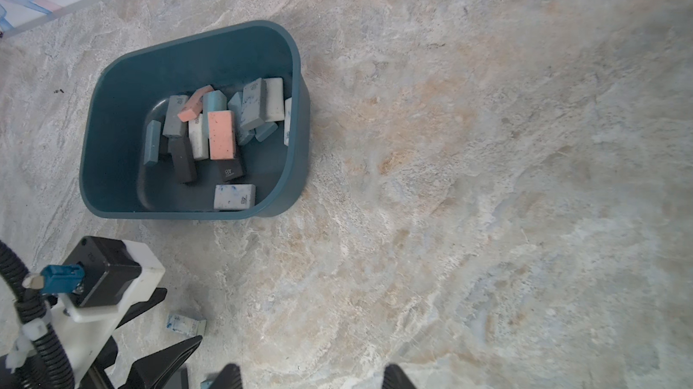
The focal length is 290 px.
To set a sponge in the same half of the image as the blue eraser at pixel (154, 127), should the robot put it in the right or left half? left
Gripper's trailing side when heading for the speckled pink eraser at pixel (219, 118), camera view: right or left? right
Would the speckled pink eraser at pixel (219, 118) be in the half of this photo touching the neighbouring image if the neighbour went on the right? no
